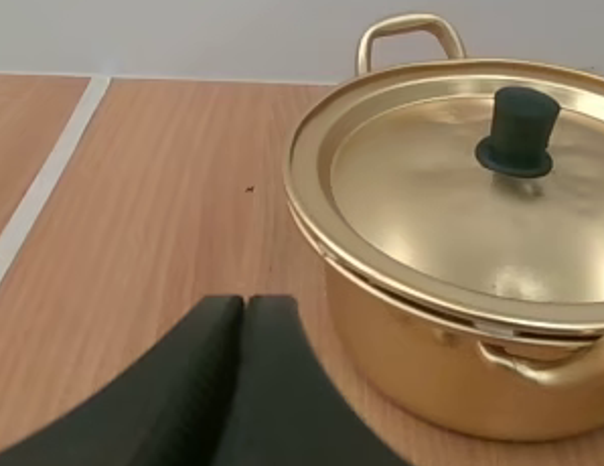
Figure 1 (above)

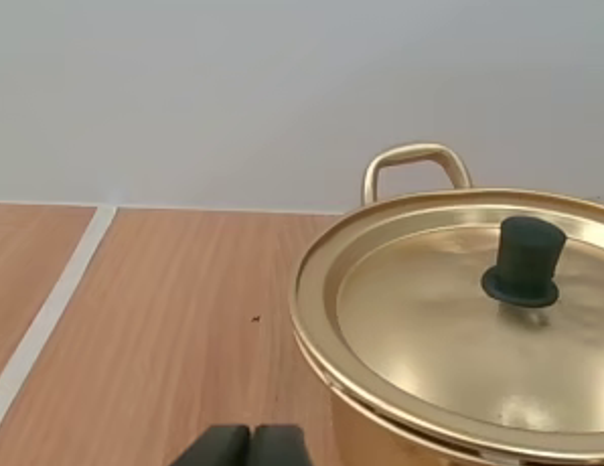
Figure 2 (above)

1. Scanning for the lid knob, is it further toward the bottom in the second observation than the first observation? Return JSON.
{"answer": "yes"}
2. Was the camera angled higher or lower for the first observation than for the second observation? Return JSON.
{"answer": "lower"}
